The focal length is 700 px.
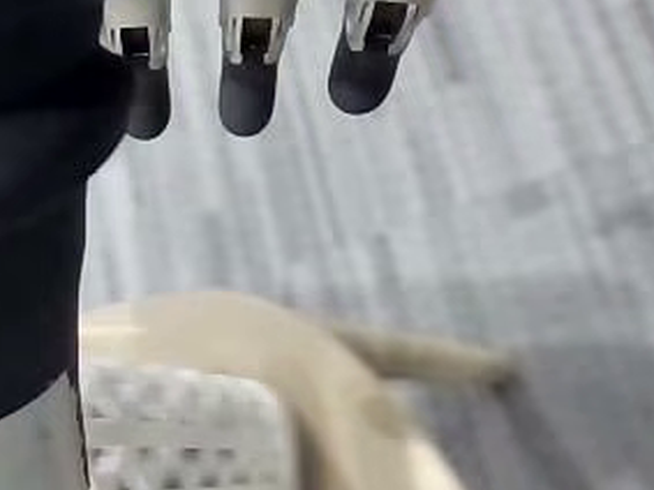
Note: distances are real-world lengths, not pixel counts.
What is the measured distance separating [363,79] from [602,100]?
0.50 meters

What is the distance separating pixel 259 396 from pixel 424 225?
0.42 m

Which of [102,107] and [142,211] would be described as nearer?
[102,107]

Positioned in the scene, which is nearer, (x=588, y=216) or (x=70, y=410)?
(x=70, y=410)

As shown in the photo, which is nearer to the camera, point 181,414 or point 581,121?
point 181,414

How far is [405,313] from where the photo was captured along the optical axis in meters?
0.63

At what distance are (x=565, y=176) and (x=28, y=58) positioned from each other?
1.994 feet

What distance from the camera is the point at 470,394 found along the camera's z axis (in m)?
0.60

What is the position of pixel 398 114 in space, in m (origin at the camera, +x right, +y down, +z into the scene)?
(0.061, -0.120, 0.680)

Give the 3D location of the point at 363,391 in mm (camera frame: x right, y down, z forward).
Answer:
(13, 55, 270)

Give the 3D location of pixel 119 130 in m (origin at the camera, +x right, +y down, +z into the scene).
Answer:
(-0.019, -0.011, 0.062)

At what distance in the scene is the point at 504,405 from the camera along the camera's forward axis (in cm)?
59.4

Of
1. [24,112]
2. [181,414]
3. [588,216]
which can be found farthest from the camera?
[588,216]

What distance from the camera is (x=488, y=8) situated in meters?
0.67

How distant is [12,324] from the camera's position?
5.6 cm

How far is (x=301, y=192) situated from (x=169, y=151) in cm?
17.2

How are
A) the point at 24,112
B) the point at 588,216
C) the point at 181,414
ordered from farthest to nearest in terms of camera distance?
the point at 588,216 > the point at 181,414 > the point at 24,112

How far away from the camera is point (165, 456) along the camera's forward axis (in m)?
0.20

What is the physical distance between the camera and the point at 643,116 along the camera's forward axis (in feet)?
2.01

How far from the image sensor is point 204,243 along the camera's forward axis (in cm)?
72.2

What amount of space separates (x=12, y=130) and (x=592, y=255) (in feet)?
1.95

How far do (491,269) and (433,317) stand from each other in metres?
0.06

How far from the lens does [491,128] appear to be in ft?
2.12
